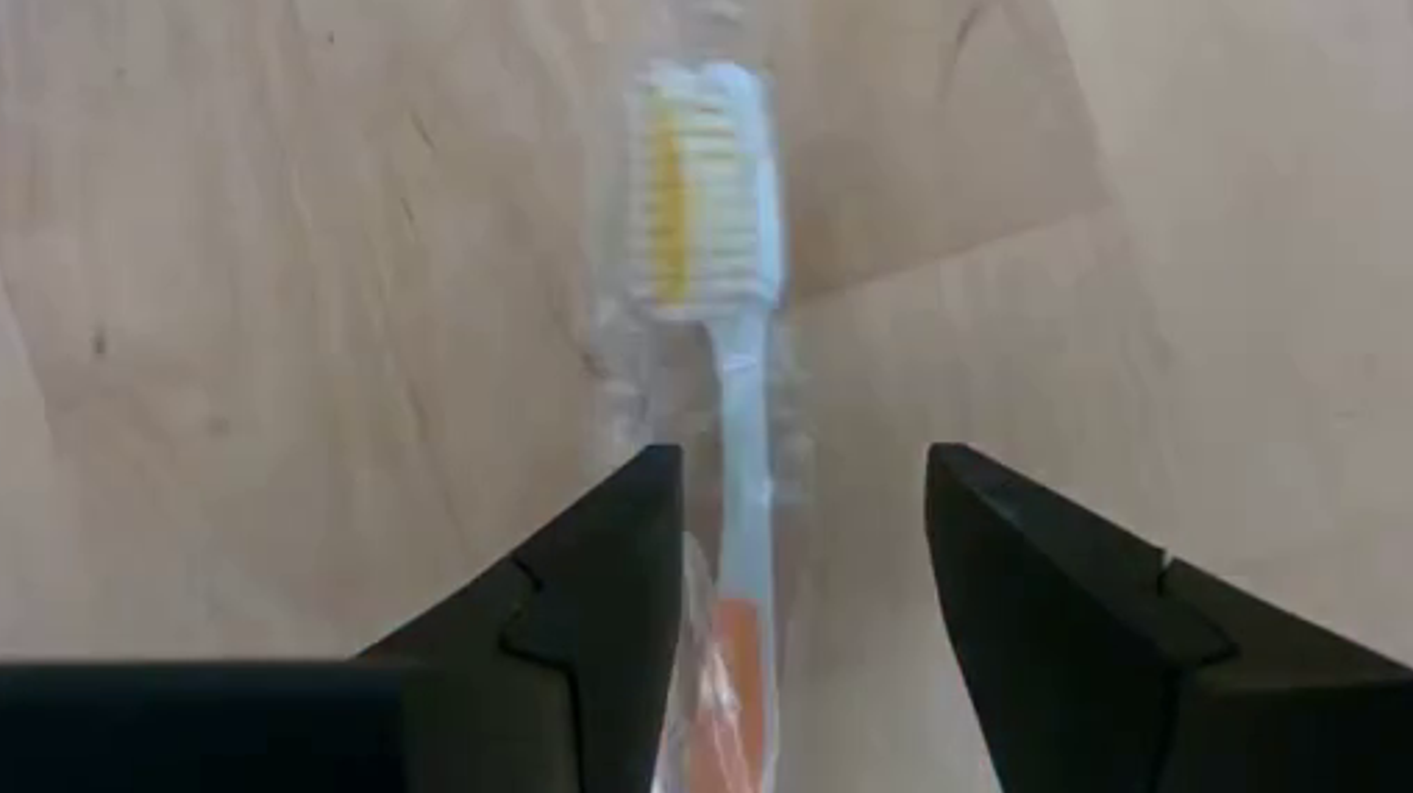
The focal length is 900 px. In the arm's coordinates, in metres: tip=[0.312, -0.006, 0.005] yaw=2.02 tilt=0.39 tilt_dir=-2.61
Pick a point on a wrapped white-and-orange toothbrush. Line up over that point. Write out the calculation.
Wrapped white-and-orange toothbrush: pixel (719, 321)
Spot straight below the gripper: (797, 467)
Error right in the image ≈ -0.011 m
Error up in the image ≈ 0.020 m
Image right, in the arm's axes = (cos(yaw), sin(yaw)) = (cos(2.02), sin(2.02)) = (-0.434, 0.901)
Image up, in the arm's axes = (-sin(yaw), cos(yaw)) = (-0.901, -0.434)
Move = error right × image right + error up × image up = -0.011 × (-0.434, 0.901) + 0.020 × (-0.901, -0.434) = (-0.013, -0.019) m
New position = tip + move = (0.312, -0.006) + (-0.013, -0.019) = (0.299, -0.025) m
Length of the move = √((-0.013)² + (-0.019)²) = 0.023 m
Lined up before moving (within 0.02 m)? 0.023 ≥ 0.02, so no
